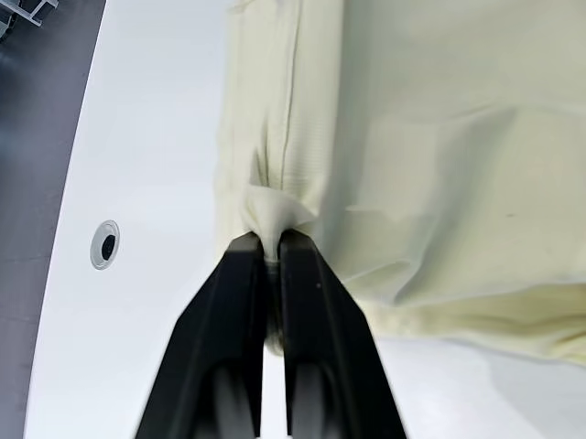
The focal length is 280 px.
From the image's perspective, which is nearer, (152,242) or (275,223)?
(275,223)

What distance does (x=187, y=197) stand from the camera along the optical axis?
0.296 meters

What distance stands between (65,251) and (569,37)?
55.4 centimetres

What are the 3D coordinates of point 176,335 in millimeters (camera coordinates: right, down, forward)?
(-26, 23, 61)

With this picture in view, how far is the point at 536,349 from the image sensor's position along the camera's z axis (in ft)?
0.433

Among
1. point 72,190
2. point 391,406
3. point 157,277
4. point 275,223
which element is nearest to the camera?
point 391,406

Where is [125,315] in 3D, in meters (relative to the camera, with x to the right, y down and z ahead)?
(-0.184, 0.093, 0.308)

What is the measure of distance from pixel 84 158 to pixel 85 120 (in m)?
0.074

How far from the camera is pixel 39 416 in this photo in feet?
1.157

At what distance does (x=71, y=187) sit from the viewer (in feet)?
1.380

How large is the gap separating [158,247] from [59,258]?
0.708 ft

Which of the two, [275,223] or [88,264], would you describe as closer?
[275,223]

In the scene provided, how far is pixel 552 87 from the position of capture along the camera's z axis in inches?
5.75

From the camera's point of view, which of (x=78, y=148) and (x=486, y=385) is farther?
(x=78, y=148)

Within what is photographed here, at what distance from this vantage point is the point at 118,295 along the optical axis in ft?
1.052

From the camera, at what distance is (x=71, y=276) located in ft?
1.233

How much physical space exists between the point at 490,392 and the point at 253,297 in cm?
15.4

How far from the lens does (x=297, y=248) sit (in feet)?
0.237

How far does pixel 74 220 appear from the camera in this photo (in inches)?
15.71

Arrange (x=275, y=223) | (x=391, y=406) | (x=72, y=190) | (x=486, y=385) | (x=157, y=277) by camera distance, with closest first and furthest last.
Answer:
(x=391, y=406) → (x=275, y=223) → (x=486, y=385) → (x=157, y=277) → (x=72, y=190)

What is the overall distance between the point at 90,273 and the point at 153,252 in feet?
0.396

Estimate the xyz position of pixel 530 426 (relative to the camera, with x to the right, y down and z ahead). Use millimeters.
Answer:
(119, 97, 135)

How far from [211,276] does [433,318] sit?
0.129 metres
